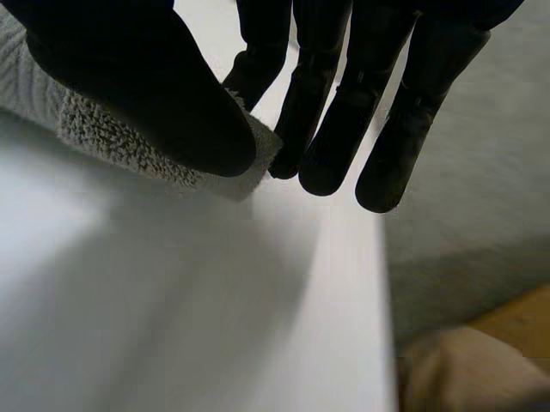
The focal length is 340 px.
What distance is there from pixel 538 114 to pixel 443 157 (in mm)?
158

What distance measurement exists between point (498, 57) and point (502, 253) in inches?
15.97

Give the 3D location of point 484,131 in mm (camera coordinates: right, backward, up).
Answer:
(383, -606, 129)

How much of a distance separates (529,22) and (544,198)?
12.68 inches

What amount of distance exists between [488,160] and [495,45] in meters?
0.204

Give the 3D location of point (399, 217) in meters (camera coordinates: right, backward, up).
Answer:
(0.277, -0.738, -0.031)

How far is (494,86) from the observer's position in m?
0.565

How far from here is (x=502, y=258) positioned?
725 mm

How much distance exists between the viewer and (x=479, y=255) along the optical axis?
2.411ft

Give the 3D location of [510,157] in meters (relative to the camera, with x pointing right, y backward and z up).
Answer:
(0.440, -0.617, 0.084)

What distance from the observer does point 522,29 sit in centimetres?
51.8

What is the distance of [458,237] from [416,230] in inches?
3.44

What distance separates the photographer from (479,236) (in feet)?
2.338

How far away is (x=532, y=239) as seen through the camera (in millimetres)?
687

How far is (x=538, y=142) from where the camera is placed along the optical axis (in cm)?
59.4

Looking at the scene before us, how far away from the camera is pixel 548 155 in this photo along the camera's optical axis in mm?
600

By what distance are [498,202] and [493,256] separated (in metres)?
0.134

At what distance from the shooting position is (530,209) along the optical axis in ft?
2.152
